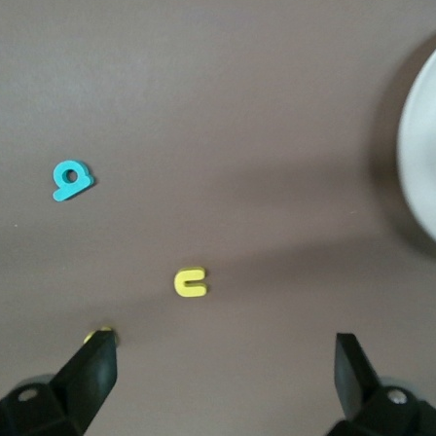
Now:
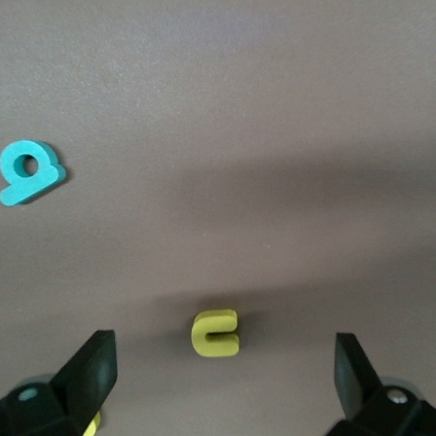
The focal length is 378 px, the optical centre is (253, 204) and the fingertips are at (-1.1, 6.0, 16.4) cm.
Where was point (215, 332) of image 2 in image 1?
[189, 280]
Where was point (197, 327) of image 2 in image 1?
[178, 277]
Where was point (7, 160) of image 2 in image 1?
[58, 172]
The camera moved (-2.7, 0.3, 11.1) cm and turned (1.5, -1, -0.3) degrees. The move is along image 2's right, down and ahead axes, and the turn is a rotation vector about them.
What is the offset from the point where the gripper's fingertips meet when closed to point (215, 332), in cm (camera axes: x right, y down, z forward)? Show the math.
Match in image 1: (189, 280)
Lens distortion: small
Without the rotation = (189, 280) rotated by (-1.5, 1, 0.3) degrees = (195, 290)
Shift in y = 290 − 332 = -42 px
Pixels from centre = 290 − 204 = 86 px
Depth = (focal length × move down − pixels from centre × move ahead) / shift = (378 × 0.3 − 86 × 11.1) / (-42) = (113.4 − 954.6) / (-42) = -841.2 / (-42) = 20.0 cm
Right of the camera = (x − centre x) × depth / focal length = (215 − 253) × 20.0 / 378 = -2.0 cm
Down from the camera = (y − centre y) × depth / focal length = (332 − 204) × 20.0 / 378 = 6.8 cm
From the fingertips = (right, down, depth) − fingertips = (-2.0, 6.8, 20.0) − (-1.1, 6.0, 16.4) = (-0.9, 0.8, 3.6) cm
Between the fingers? no
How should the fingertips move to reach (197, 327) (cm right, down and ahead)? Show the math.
Match in image 1: (178, 277)
Lens distortion: small
Without the rotation = (178, 277) rotated by (-1.5, 1, 0.3) degrees = (184, 287)
Shift in y = 287 − 327 = -40 px
Pixels from centre = 287 − 204 = 83 px
Depth = (focal length × move down − pixels from centre × move ahead) / shift = (378 × 0.3 − 83 × 11.1) / (-40) = (113.4 − 921.3) / (-40) = -807.9 / (-40) = 20.2 cm
Right of the camera = (x − centre x) × depth / focal length = (197 − 253) × 20.2 / 378 = -3.0 cm
Down from the camera = (y − centre y) × depth / focal length = (327 − 204) × 20.2 / 378 = 6.6 cm
From the fingertips = (right, down, depth) − fingertips = (-3.0, 6.6, 20.2) − (-1.1, 6.0, 16.4) = (-1.9, 0.6, 3.8) cm
Between the fingers? no
